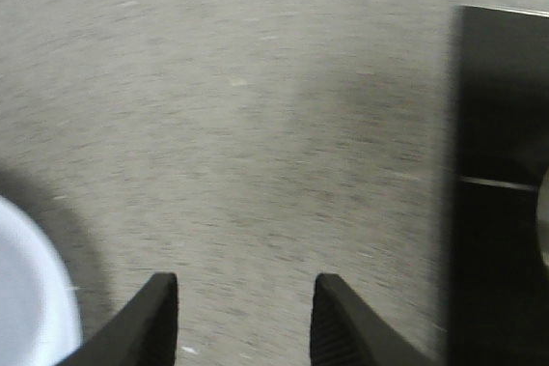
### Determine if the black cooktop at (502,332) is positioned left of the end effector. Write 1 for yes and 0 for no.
0

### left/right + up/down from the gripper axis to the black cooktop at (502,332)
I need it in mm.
It's 150 millimeters to the right and 109 millimeters down in the gripper's frame.

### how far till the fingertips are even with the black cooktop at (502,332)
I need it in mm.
The black cooktop at (502,332): 129 millimeters.

